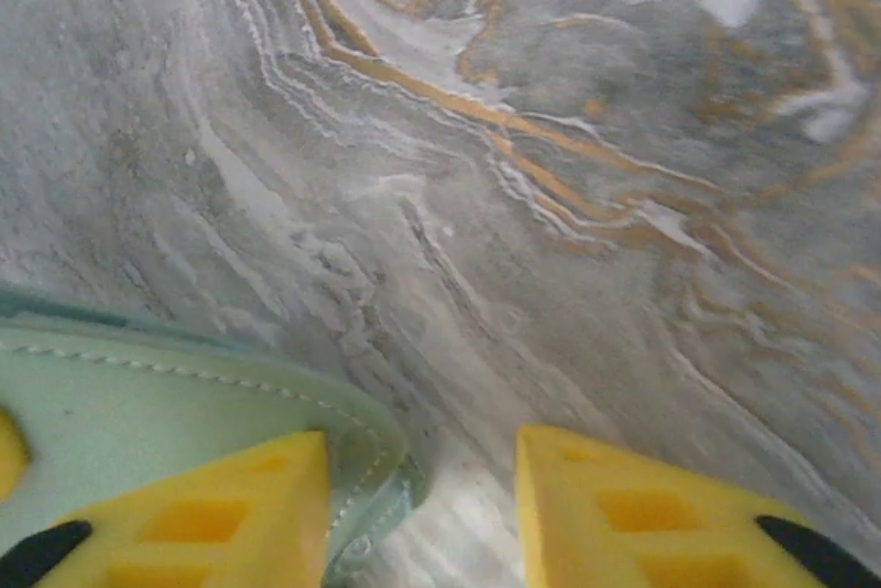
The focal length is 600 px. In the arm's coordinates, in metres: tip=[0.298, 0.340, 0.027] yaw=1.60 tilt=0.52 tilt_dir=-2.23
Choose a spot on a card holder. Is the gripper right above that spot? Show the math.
Card holder: pixel (111, 391)
Where the gripper would land: (440, 434)
Error right in the picture ≈ -0.035 m
Error up in the picture ≈ 0.016 m
Picture right, in the arm's axes = (cos(yaw), sin(yaw)) = (cos(1.60), sin(1.60)) = (-0.029, 1.000)
Picture up, in the arm's axes = (-sin(yaw), cos(yaw)) = (-1.000, -0.029)
Move = error right × picture right + error up × picture up = -0.035 × (-0.029, 1.000) + 0.016 × (-1.000, -0.029) = (-0.015, -0.035) m
Goal = tip + move = (0.298, 0.340) + (-0.015, -0.035) = (0.283, 0.305) m
Distance to move = √((-0.015)² + (-0.035)²) = 0.038 m
Lined up (within 0.02 m)? 0.038 ≥ 0.02, so no
